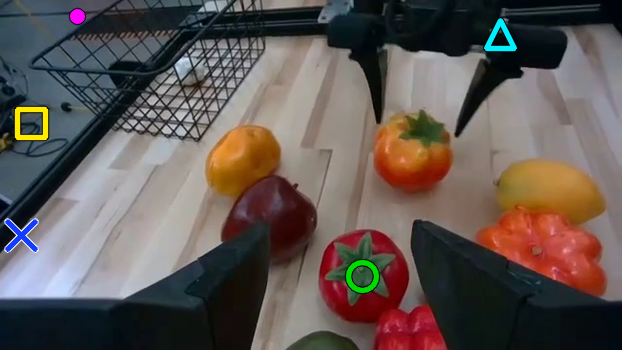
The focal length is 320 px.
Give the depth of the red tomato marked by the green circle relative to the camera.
That's 22 cm.
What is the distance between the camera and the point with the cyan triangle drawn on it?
I'd estimate 25 cm.
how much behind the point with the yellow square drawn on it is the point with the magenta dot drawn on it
Roughly 118 cm farther from the camera.
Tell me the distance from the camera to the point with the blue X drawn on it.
I'd say 38 cm.
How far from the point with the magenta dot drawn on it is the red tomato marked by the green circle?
Estimated: 442 cm.
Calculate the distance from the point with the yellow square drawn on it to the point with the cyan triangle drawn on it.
My estimate is 286 cm.
